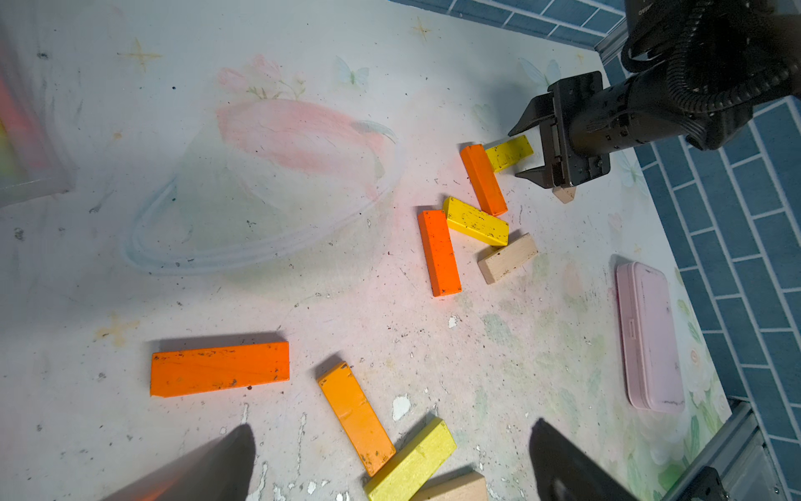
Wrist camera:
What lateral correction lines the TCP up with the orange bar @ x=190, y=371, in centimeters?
About 14.3 cm to the left, I think.
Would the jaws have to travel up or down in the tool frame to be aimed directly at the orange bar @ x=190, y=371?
It's down.
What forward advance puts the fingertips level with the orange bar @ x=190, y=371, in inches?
Looks like 3.3 in.
